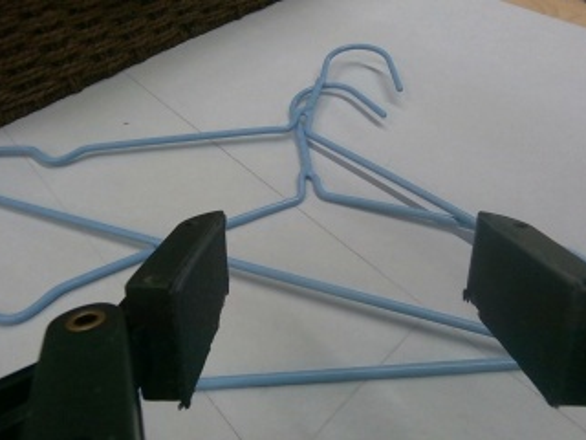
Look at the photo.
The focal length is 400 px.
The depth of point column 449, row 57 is twelve inches.
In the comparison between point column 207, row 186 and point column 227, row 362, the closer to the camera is point column 227, row 362.
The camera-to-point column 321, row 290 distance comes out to seven inches.
